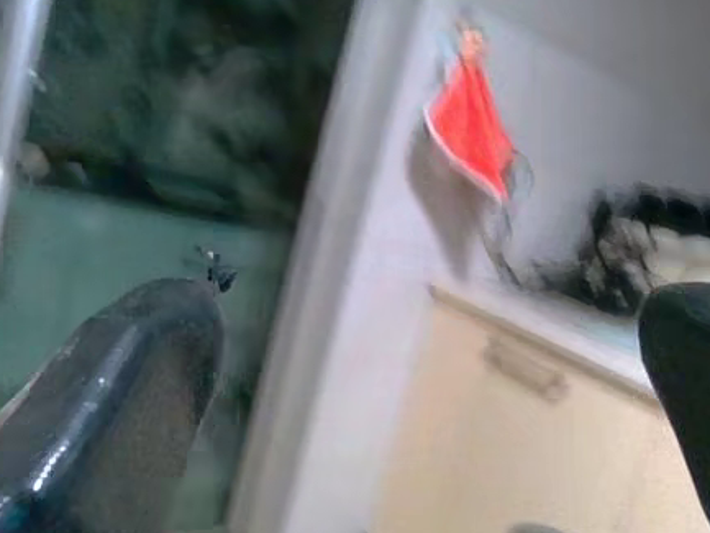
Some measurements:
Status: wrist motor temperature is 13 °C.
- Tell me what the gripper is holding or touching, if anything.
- The gripper doesn't appear to be holding anything between its fingers.
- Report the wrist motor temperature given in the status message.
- The wrist motor temperature is 13 °C.
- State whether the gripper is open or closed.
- The gripper is open, with its two fingers spread wide apart.
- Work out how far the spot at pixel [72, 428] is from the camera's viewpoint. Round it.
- Around 6 cm
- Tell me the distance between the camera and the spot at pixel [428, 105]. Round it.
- Around 115 cm
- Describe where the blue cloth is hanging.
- The hanging cloth is red rather than blue, and it hangs against the white wall above the cabinet.
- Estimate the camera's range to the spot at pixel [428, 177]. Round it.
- Around 120 cm
